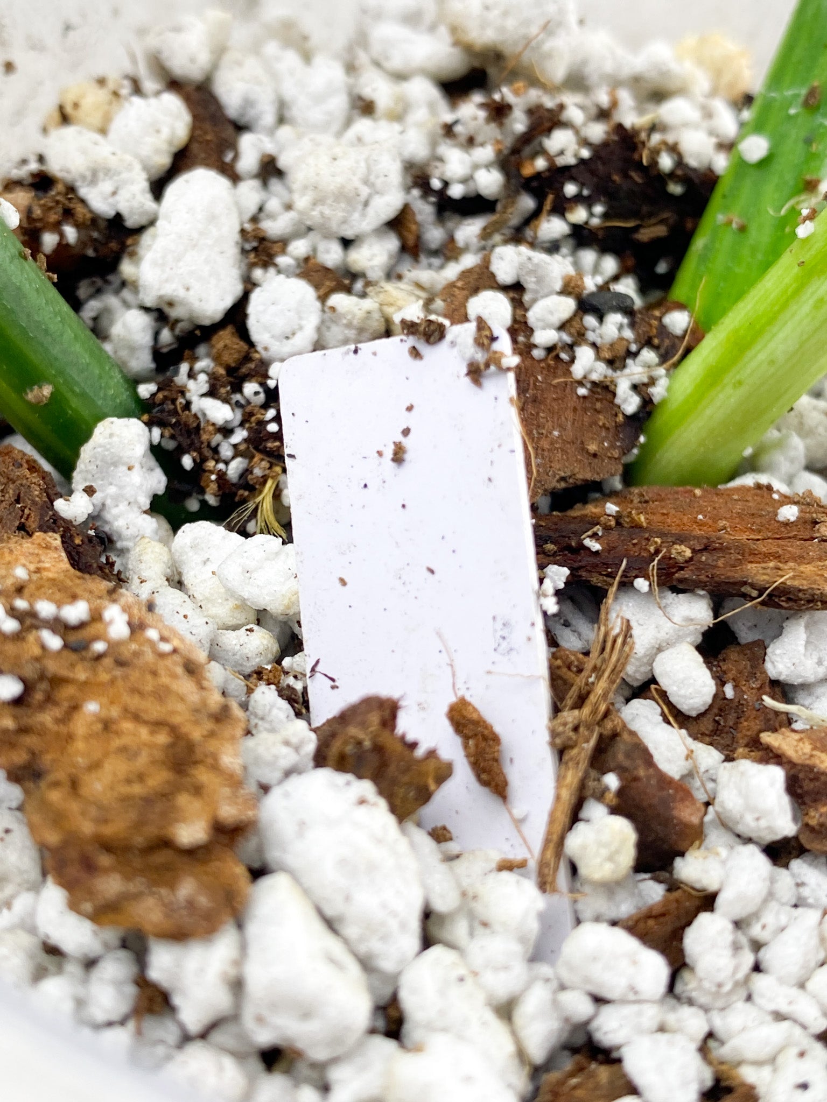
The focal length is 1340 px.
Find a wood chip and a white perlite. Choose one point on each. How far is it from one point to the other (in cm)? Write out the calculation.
Wood chip: pixel (581, 730), depth ≈ 8.4 cm
White perlite: pixel (349, 862), depth ≈ 7.3 cm
Offset in the image plane ≈ 1.5 cm
Depth offset = 8.4 - 7.3 = 1.1 cm
Straight-line distance = sqrt(offset in the image plane^2 + depth offset^2) = sqrt(1.5^2 + 1.1^2) = 1.9 cm
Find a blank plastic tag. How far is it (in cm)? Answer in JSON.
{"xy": [425, 569], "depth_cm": 8.8}
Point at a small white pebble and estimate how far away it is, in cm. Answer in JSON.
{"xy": [603, 848], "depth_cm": 8.1}
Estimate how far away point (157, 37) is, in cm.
11.5
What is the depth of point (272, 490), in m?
0.103
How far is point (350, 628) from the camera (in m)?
0.089
